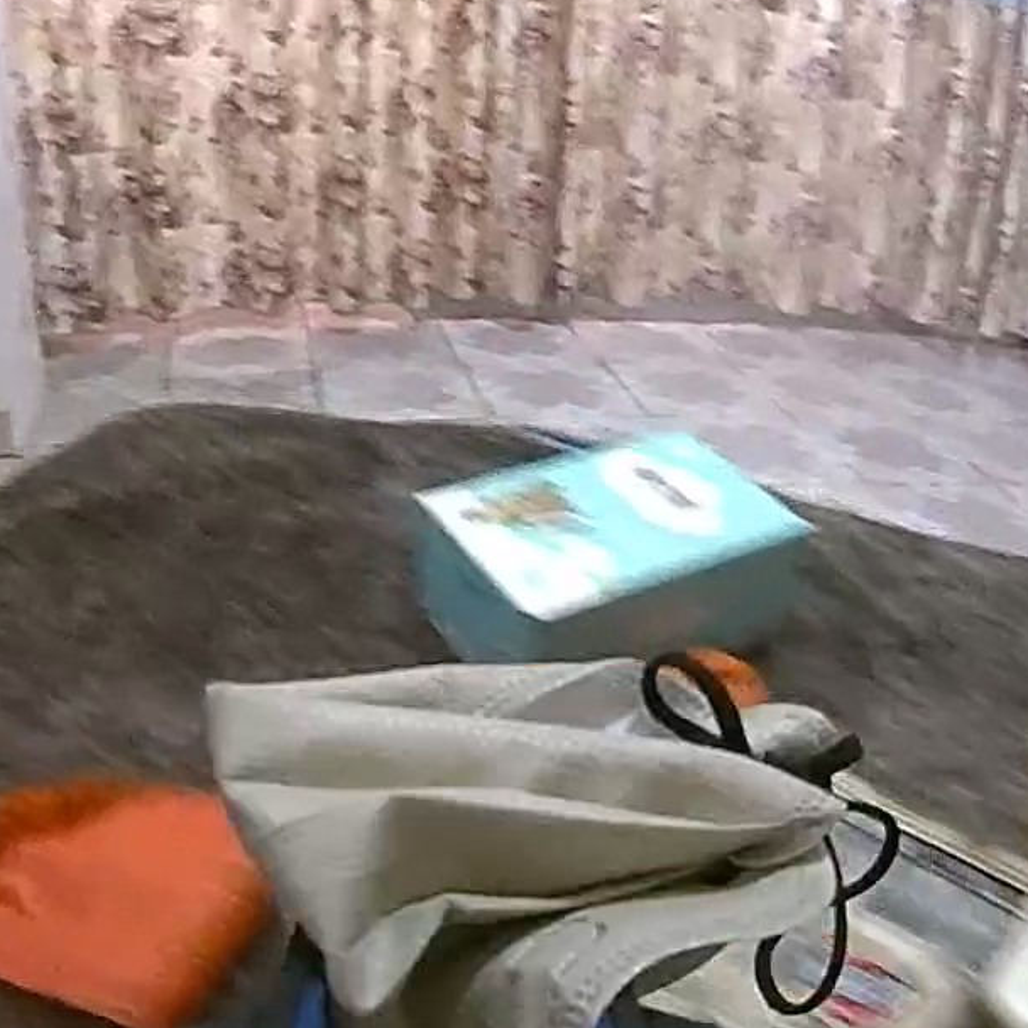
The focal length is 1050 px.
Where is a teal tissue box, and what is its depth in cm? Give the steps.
Pixel: (606, 546)
Opposite edges: (413, 558), (810, 537)
Span in pixels = √((810 − 413)² + (558 − 537)²) = 398 px
Real span ≈ 13.3 cm
Depth = focal length × real span / span in pixels = 1050 × 13.3 / 398 = 35.1 cm
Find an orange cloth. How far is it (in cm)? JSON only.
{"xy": [107, 902], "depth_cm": 24.0}
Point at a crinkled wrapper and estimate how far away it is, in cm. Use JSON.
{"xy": [885, 995], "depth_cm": 19.6}
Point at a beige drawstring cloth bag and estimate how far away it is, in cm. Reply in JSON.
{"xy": [546, 842], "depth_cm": 11.2}
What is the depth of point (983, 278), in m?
2.408
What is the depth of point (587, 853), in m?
0.113
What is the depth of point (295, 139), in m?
2.041
